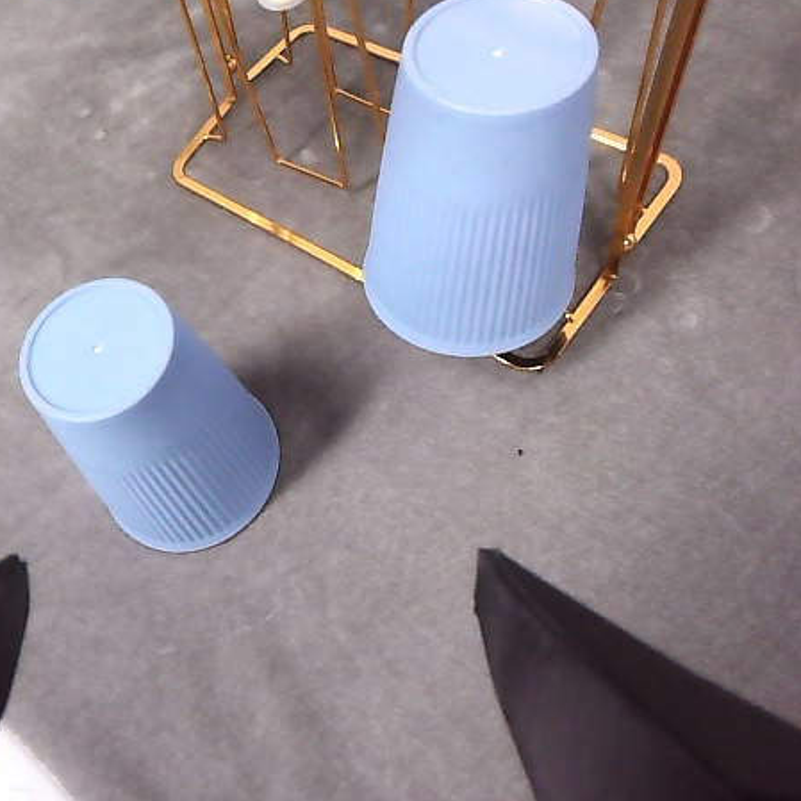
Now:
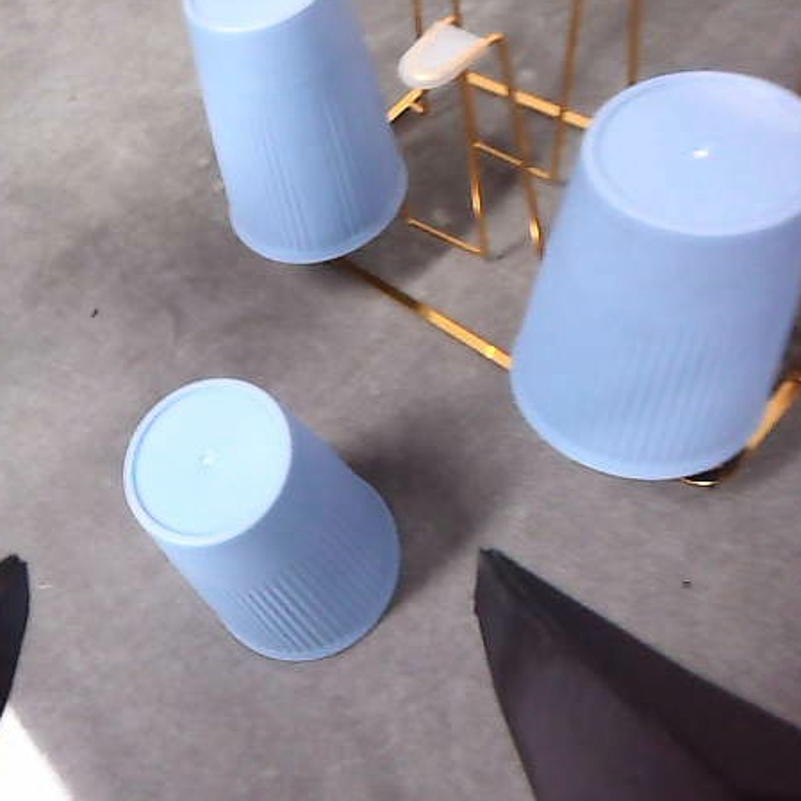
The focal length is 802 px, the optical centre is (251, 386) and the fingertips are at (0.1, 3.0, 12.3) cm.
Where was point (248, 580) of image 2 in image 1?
[139, 459]
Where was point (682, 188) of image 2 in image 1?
[485, 81]
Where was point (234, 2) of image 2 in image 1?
out of view
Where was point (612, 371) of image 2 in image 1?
[442, 249]
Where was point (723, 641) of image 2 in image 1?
[551, 495]
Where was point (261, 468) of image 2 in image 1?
[147, 350]
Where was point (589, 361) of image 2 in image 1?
[424, 241]
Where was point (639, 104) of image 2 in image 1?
[448, 15]
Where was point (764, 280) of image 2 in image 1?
[555, 152]
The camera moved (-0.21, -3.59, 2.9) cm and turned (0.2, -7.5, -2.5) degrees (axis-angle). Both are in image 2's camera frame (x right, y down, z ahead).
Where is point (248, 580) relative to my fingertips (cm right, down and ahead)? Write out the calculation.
Same point in image 1: (139, 459)
Lens distortion: small
Corrected for the turn = (139, 459) rotated by (-0.2, 7.5, 2.5) degrees = (242, 458)
Disparity in y = 458 − 580 = -122 px
Pixels from centre = 458 − 386 = 72 px
Depth = (focal length × move down − pixels from centre × move ahead) / disparity = (802 × (-3.59) − 72 × 2.9) / (-122) = (-2879.18 − 208.8) / (-122) = -3087.98 / (-122) = 25.3 cm
Right of the camera = (x − centre x) × depth / focal length = (248 − 251) × 25.3 / 802 = -0.1 cm
Down from the camera = (y − centre y) × depth / focal length = (580 − 386) × 25.3 / 802 = 6.1 cm
Offset = (right, down, depth) − fingertips = (-0.1, 6.1, 25.3) − (0.1, 3.0, 12.3) = (-0.2, 3.1, 13.0) cm
Between the fingers? no
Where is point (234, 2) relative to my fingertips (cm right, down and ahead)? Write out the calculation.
Same point in image 1: out of view, so can't triangulate
Estimated depth ≈ 27.9 cm
Right of the camera = (x − centre x) × depth / focal length = (234 − 251) × 27.9 / 802 = -0.6 cm
Down from the camera = (y − centre y) × depth / focal length = (2 − 386) × 27.9 / 802 = -13.4 cm
Offset = (right, down, depth) − fingertips = (-0.6, -13.4, 27.9) − (0.1, 3.0, 12.3) = (-0.7, -16.4, 15.6) cm
Between the fingers? no
